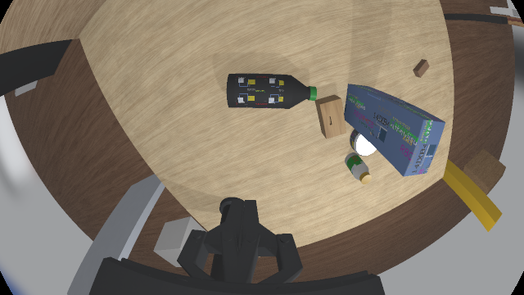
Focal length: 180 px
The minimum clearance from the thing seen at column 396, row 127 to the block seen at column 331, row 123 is 1.1 cm.
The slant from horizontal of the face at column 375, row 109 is 90 degrees.
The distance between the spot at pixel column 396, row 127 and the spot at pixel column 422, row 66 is 31.2 cm.
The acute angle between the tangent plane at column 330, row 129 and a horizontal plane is 0 degrees.
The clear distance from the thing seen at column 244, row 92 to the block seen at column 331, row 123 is 1.4 cm.
